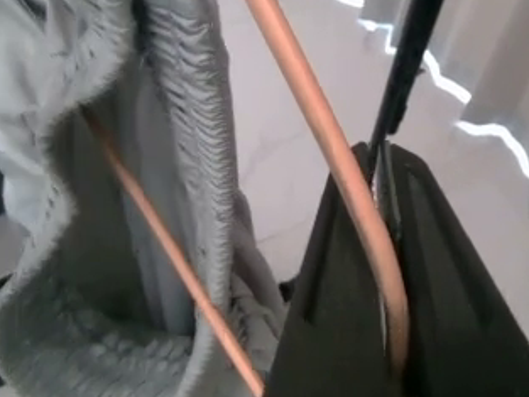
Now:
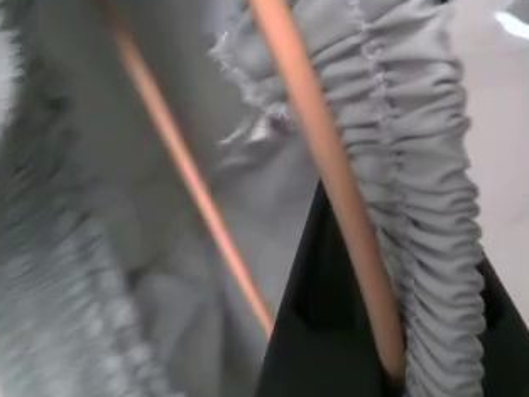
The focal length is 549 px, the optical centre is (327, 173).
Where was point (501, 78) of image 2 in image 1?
[474, 174]
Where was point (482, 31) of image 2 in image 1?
[442, 143]
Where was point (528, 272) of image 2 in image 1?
out of view
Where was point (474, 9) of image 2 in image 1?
[428, 123]
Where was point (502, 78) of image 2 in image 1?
[476, 174]
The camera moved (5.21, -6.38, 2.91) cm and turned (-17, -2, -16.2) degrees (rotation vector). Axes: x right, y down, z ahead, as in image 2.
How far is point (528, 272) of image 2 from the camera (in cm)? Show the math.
Same point in image 1: out of view, so can't triangulate
Depth by eye: about 126.1 cm
